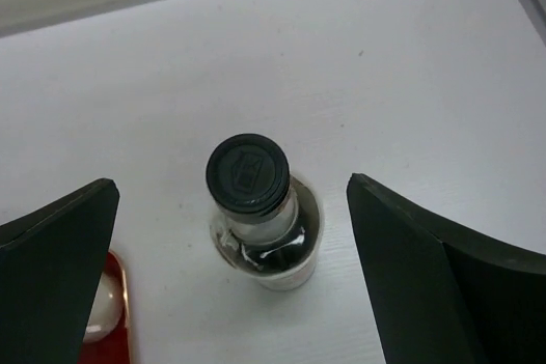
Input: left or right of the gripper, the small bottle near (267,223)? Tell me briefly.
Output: Right for the small bottle near (267,223).
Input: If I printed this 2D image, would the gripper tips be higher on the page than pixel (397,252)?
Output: Yes.
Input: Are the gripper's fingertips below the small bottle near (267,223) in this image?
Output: No.
